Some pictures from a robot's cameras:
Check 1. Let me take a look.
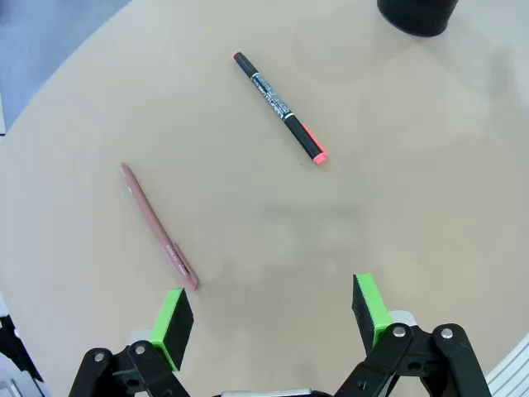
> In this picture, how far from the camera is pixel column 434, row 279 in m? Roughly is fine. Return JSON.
{"result_m": 0.22}
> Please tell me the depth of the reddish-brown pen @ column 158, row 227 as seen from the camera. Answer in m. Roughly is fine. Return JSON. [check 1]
{"result_m": 0.26}
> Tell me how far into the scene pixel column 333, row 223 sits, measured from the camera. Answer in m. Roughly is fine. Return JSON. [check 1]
{"result_m": 0.24}
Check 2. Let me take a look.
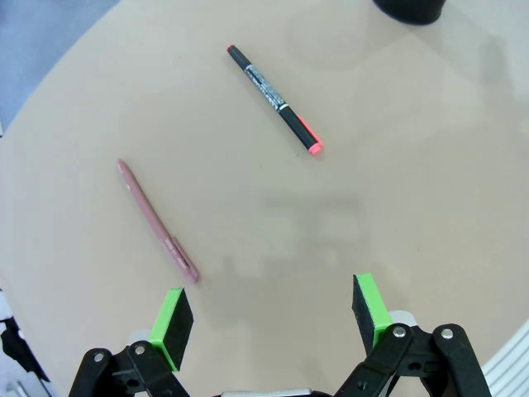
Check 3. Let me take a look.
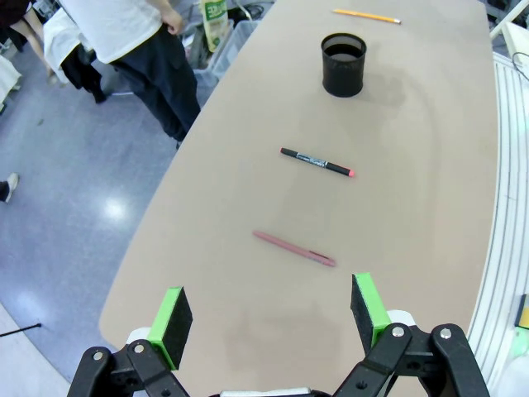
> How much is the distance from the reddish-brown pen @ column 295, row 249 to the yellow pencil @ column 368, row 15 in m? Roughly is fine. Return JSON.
{"result_m": 0.61}
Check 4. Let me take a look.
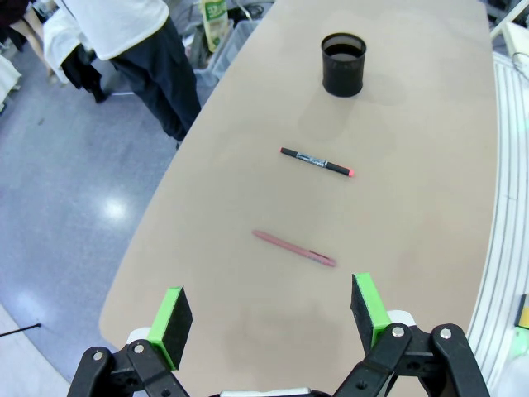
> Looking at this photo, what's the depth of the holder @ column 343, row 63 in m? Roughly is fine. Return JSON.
{"result_m": 0.47}
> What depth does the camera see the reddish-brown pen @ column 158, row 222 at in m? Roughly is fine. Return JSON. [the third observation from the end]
{"result_m": 0.26}
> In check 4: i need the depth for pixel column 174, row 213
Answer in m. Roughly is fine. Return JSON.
{"result_m": 0.53}
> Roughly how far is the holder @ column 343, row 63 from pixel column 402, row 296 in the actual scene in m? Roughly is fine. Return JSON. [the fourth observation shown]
{"result_m": 0.39}
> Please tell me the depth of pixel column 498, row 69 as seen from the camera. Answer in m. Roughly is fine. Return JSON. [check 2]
{"result_m": 0.22}
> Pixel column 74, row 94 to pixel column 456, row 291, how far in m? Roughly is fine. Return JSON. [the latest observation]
{"result_m": 2.96}
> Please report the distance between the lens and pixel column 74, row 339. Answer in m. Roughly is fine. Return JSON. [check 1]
{"result_m": 0.27}
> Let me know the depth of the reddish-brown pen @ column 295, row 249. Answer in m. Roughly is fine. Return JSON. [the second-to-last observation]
{"result_m": 0.46}
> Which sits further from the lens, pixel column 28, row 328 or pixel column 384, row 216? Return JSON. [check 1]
{"result": "pixel column 28, row 328"}
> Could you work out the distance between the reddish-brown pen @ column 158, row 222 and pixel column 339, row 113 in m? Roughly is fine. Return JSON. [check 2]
{"result_m": 0.19}
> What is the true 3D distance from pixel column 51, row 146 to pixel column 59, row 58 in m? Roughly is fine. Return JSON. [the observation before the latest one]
{"result_m": 0.82}
